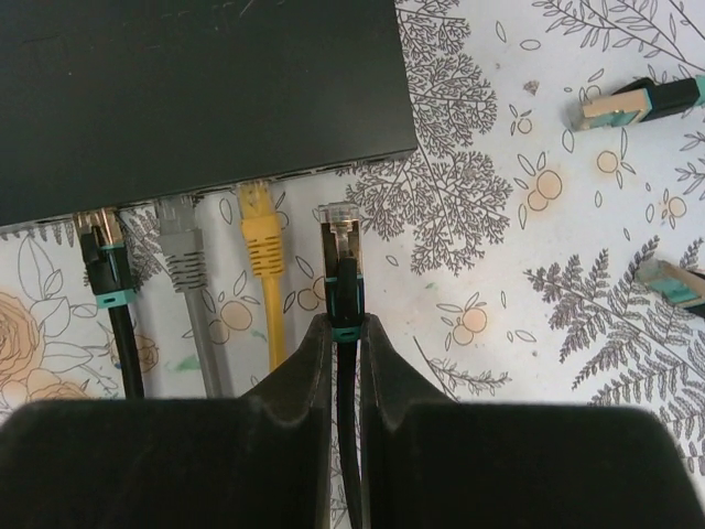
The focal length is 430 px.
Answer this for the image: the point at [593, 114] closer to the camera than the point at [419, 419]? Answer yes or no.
no
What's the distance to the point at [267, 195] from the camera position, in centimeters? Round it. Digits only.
15
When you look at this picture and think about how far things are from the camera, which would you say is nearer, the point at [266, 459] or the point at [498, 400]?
point at [266, 459]
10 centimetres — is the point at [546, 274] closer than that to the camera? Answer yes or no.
no
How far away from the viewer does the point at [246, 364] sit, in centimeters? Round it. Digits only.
17
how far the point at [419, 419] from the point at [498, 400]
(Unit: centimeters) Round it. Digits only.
16
